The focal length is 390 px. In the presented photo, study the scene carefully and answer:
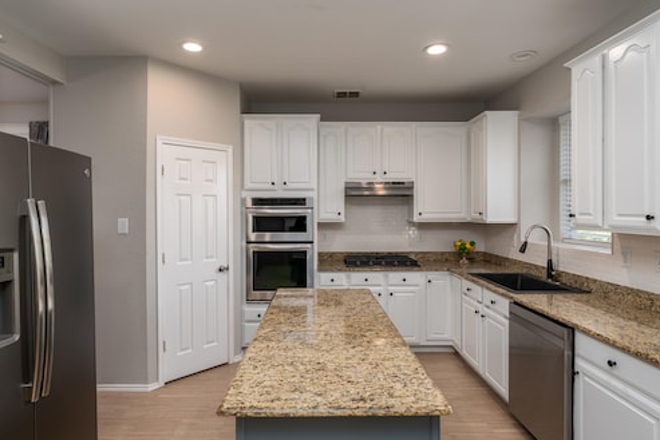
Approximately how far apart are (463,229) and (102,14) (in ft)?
12.7

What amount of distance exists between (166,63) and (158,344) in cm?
230

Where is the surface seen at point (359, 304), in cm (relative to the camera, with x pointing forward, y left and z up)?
(233, -17, -49)

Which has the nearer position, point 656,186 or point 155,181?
point 656,186

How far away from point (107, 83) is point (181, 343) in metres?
2.20

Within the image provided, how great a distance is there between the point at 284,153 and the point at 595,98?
99.6 inches

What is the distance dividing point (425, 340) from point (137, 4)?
3.62 m

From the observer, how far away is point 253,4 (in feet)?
7.40

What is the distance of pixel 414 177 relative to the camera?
418cm

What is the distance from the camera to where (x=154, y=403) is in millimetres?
2941

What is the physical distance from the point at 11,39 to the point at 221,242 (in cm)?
208

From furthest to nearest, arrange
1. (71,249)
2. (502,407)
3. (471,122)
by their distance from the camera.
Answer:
(471,122)
(502,407)
(71,249)

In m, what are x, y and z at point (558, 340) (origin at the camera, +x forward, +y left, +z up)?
(2.12, -1.20, -0.63)

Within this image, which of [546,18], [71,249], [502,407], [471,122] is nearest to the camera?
[71,249]

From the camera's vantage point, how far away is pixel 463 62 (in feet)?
10.6

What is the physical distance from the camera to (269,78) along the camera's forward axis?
11.7 feet

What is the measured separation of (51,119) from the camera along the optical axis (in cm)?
308

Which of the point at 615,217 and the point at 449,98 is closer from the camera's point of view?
the point at 615,217

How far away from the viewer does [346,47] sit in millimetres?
2877

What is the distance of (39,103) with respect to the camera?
4.44 m

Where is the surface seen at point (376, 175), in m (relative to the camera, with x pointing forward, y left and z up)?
(4.16, -0.49, 0.47)

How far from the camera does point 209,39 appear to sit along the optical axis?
2.72 m

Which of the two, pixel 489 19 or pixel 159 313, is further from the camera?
pixel 159 313
